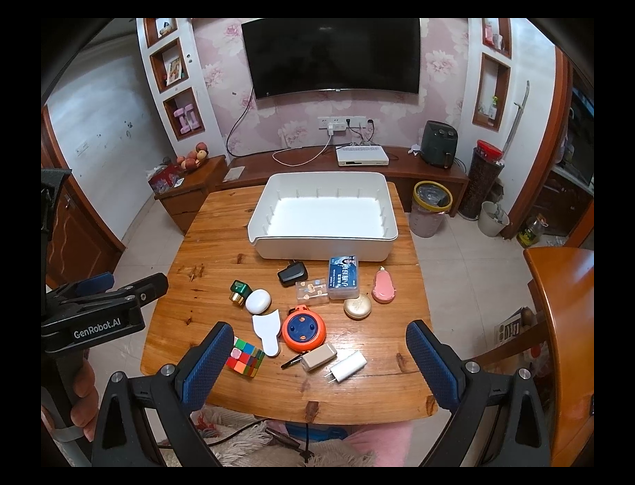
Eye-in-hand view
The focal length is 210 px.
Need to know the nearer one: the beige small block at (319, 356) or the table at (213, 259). the beige small block
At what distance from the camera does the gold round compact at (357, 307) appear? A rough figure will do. 38 cm
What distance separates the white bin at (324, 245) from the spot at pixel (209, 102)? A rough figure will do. 142 cm
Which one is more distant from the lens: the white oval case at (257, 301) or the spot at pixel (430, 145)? the spot at pixel (430, 145)
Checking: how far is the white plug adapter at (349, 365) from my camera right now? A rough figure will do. 30 cm
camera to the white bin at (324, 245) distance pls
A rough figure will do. 42 cm
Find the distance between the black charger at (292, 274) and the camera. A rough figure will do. 43 cm
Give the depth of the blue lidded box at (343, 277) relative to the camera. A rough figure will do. 39 cm
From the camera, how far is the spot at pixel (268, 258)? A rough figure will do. 48 cm
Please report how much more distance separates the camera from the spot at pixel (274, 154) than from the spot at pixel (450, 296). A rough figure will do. 34 cm
